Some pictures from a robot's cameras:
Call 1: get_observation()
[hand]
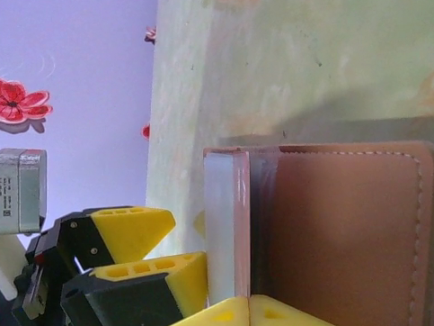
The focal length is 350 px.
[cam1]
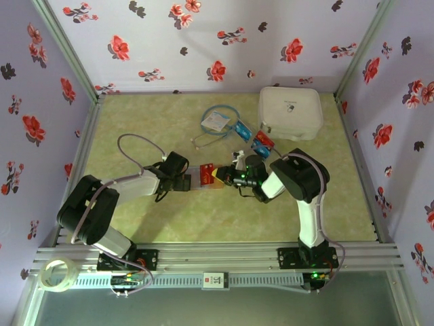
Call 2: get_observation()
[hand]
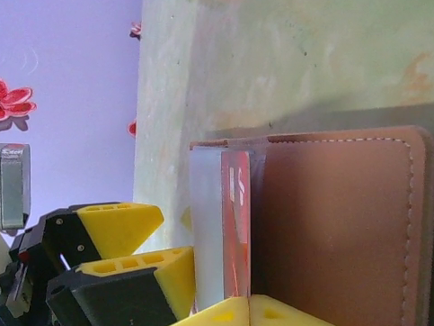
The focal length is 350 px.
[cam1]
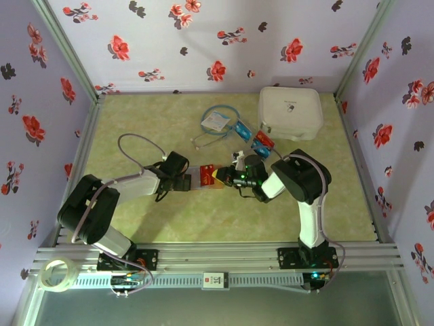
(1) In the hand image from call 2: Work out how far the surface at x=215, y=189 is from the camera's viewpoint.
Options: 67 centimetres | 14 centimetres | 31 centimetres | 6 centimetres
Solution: 14 centimetres
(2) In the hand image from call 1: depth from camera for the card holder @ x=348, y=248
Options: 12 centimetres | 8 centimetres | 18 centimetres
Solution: 8 centimetres
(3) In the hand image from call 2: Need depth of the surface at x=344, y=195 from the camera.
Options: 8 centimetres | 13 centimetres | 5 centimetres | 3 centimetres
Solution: 8 centimetres
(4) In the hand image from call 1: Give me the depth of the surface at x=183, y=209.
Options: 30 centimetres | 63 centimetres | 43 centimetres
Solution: 30 centimetres
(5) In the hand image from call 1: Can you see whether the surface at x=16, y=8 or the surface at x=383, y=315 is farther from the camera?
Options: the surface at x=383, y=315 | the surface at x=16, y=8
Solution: the surface at x=16, y=8
